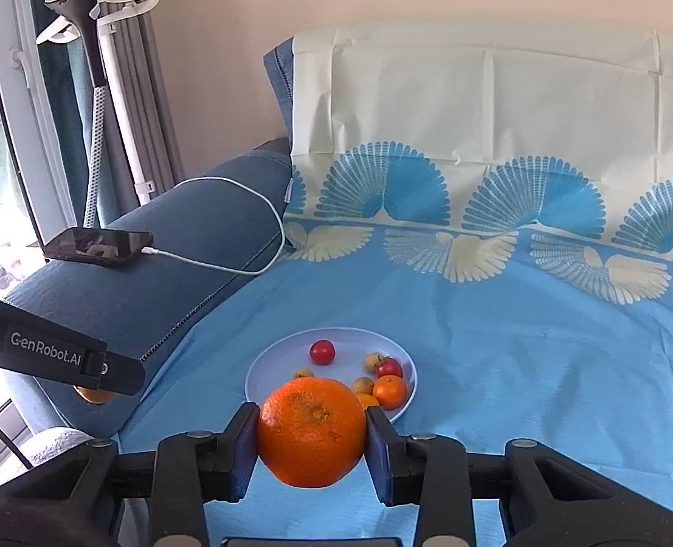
Out of the orange at (312, 430) and pixel (176, 519), which is closer in?

Pixel (176, 519)

Work out how far pixel (358, 497) is from the camera's viewpoint. Measure in cm.

38.3 centimetres

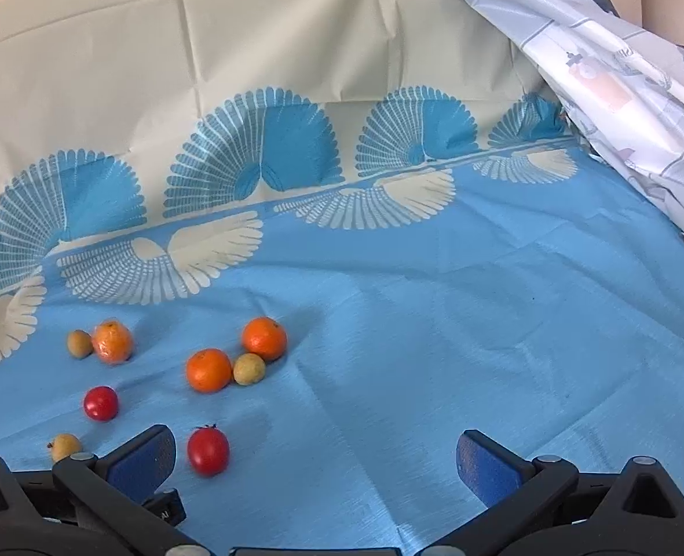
Out of pixel (428, 182) and the oval tomato at (207, 449), which is closer in?

The oval tomato at (207, 449)

Work out how far pixel (261, 482) is from the camera's viewpoint. Measure in cm.

25.3 centimetres

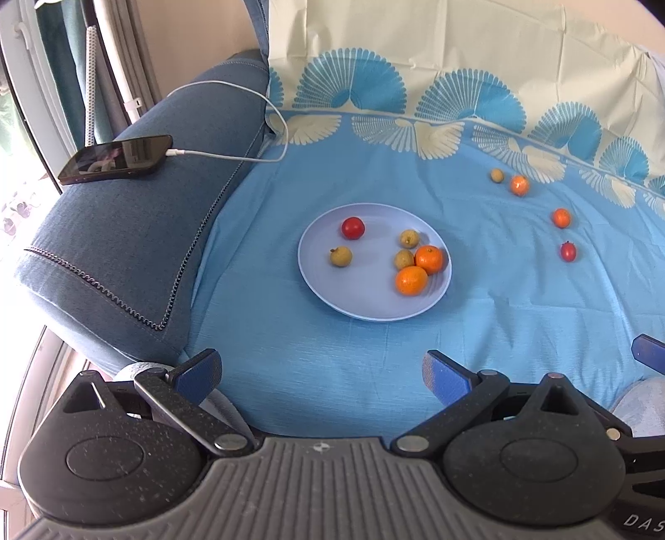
Out of pixel (76, 136) and the blue sheet at (333, 357), which is closer in?

The blue sheet at (333, 357)

Work out how far pixel (75, 189) is from the camera's viewpoint. Measure in cm.

27.3 centimetres

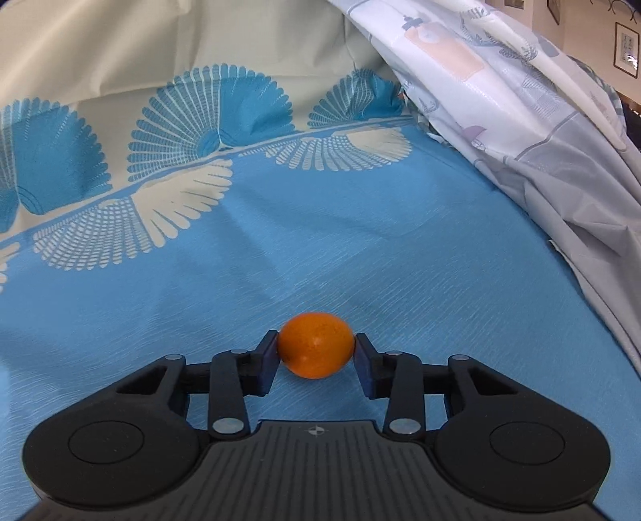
Out of the small orange fruit at (315, 345) and pixel (163, 353), which is closer in?

The small orange fruit at (315, 345)

Work out how far the rumpled pale sheet at (541, 120) is from the camera's viewpoint. Measure in cm.

27.4 centimetres

